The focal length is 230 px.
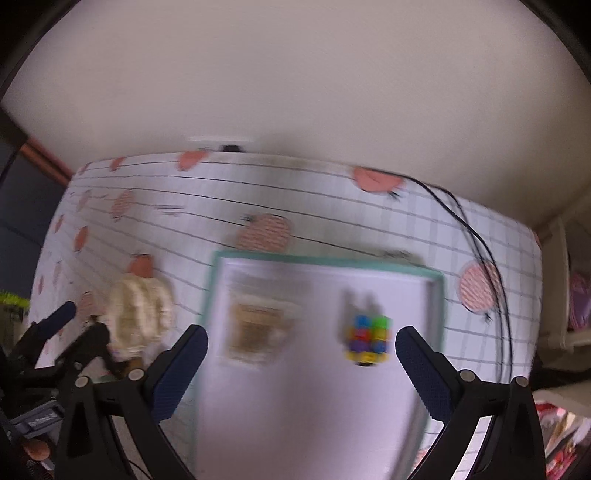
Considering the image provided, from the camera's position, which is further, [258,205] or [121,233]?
[121,233]

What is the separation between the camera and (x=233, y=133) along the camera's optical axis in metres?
0.322

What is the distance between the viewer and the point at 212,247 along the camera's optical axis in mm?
263

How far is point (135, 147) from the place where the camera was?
15.44 inches

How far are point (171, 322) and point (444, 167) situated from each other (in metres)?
0.432

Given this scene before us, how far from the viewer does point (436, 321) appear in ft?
0.581

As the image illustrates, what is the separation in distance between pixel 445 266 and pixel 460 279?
0.024 m

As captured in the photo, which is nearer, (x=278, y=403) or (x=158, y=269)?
(x=278, y=403)

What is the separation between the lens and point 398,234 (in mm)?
229

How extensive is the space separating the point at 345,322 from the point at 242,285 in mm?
115

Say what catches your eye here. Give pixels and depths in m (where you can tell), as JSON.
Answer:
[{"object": "cube", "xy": [369, 340], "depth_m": 0.178}, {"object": "swab bag", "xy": [259, 329], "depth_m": 0.223}, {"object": "tray", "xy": [325, 260], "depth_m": 0.216}, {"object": "black cable", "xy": [480, 240]}]

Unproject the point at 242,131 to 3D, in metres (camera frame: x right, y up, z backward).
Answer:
(-0.092, 0.208, -0.315)

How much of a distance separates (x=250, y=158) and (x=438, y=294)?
0.292 m

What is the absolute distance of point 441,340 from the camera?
0.168m

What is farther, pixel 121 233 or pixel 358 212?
pixel 121 233

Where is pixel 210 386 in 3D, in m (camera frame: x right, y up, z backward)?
(-0.100, -0.139, -0.213)

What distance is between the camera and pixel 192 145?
335 mm

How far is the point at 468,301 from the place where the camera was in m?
0.194
